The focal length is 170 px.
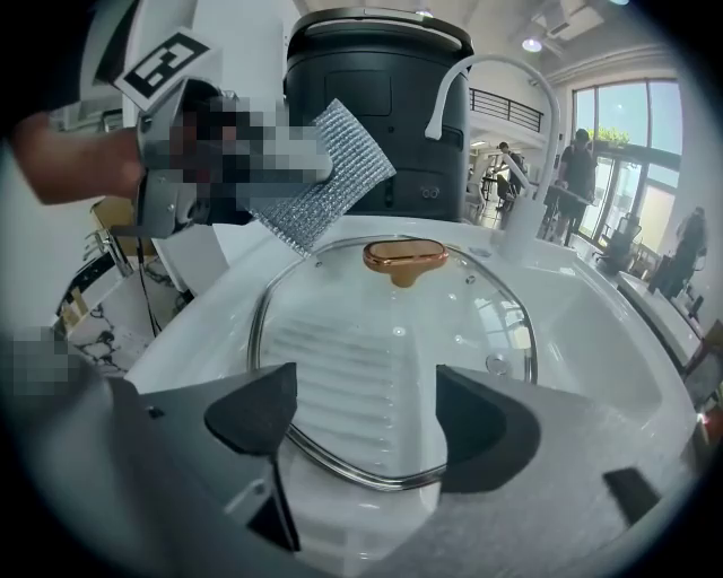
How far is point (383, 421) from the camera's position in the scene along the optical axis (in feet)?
0.362

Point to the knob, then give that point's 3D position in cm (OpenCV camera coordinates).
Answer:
(406,259), at (3.1, -1.8, 12.5)

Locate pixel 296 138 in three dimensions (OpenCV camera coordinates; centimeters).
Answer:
(-4.7, -10.1, 9.2)

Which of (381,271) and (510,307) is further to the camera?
(510,307)

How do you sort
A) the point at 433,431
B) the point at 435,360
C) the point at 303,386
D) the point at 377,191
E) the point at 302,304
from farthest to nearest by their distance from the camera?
the point at 377,191, the point at 302,304, the point at 435,360, the point at 303,386, the point at 433,431

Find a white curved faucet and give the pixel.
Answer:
(522, 229)

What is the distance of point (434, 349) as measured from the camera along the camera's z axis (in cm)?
16.9

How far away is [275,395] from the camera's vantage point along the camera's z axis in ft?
0.202

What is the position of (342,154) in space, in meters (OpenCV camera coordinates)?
(-0.019, -0.110, 0.124)

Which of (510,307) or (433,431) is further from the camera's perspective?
(510,307)

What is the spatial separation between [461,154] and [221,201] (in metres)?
0.557

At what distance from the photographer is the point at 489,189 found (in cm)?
287.2

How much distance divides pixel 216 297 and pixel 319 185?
0.205m

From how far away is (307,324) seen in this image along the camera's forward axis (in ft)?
0.638

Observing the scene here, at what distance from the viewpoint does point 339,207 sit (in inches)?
5.42

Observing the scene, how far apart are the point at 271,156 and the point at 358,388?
191 mm

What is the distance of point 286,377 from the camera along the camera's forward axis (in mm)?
72

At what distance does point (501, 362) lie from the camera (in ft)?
0.447

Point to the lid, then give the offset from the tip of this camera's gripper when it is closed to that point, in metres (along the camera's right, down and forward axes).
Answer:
(384, 340), offset (0.029, 0.011, 0.078)

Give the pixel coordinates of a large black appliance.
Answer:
(379,103)

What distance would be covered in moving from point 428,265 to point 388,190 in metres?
0.369
